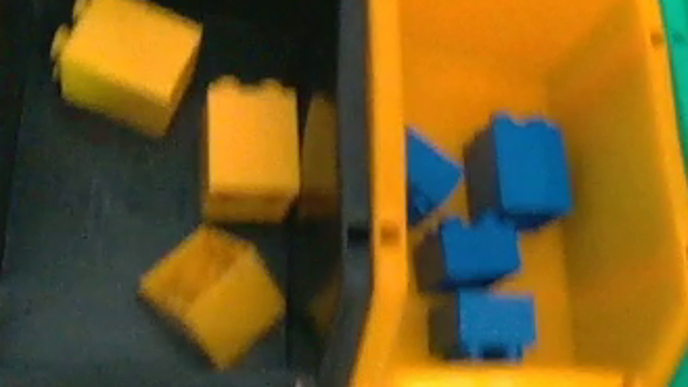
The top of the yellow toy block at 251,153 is 3.6cm above the tabletop.
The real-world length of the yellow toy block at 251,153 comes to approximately 4.9cm.
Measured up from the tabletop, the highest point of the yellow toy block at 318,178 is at 6.6cm.
